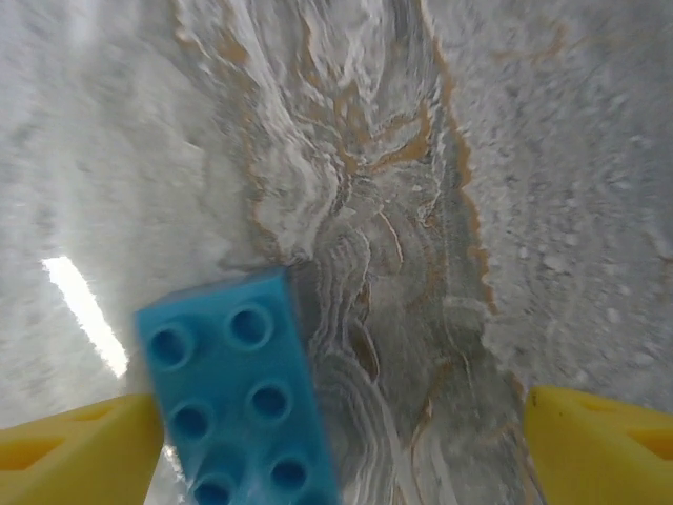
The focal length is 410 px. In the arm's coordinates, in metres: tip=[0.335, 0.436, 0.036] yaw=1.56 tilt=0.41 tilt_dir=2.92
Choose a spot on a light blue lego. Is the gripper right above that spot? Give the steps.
Light blue lego: at (237, 400)
Going straight down, the gripper lands at: (337, 386)
Error right in the picture ≈ -0.022 m
Error up in the picture ≈ 0.007 m, after correcting for the viewing angle (in raw pixels, the point is below the landing spot)
Picture right, in the arm's axes = (cos(yaw), sin(yaw)) = (cos(1.56), sin(1.56)) = (0.011, 1.000)
Picture up, in the arm's axes = (-sin(yaw), cos(yaw)) = (-1.000, 0.011)
Move = error right × picture right + error up × picture up = -0.022 × (0.011, 1.000) + 0.007 × (-1.000, 0.011) = (-0.007, -0.022) m
Goal = tip + move = (0.335, 0.436) + (-0.007, -0.022) = (0.328, 0.414) m
Length of the move = √((-0.007)² + (-0.022)²) = 0.023 m
Lined up (within 0.02 m)? 0.023 ≥ 0.02, so no
